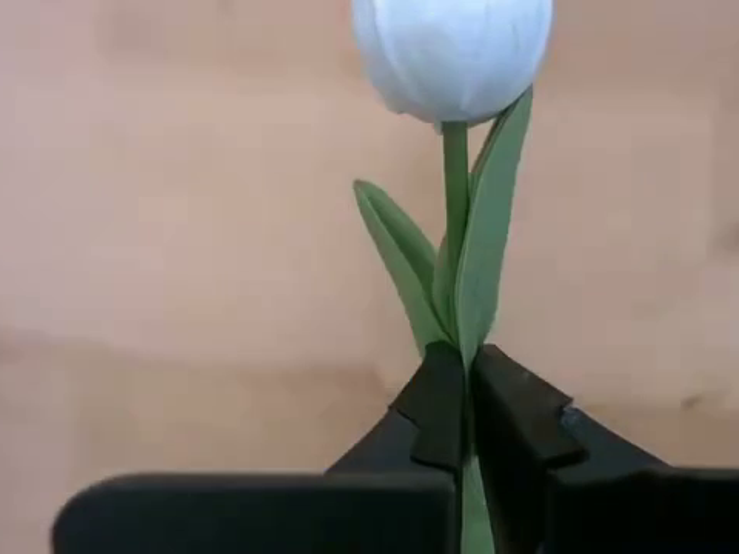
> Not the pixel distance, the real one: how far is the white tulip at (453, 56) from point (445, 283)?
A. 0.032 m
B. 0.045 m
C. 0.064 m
B.
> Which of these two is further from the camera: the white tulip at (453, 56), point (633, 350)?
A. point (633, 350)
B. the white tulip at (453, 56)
A.
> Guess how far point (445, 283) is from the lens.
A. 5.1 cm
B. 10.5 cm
B.
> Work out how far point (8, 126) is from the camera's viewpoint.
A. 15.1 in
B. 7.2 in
B.
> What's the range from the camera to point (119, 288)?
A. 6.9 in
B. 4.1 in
A.
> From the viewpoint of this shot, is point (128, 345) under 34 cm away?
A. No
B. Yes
B.
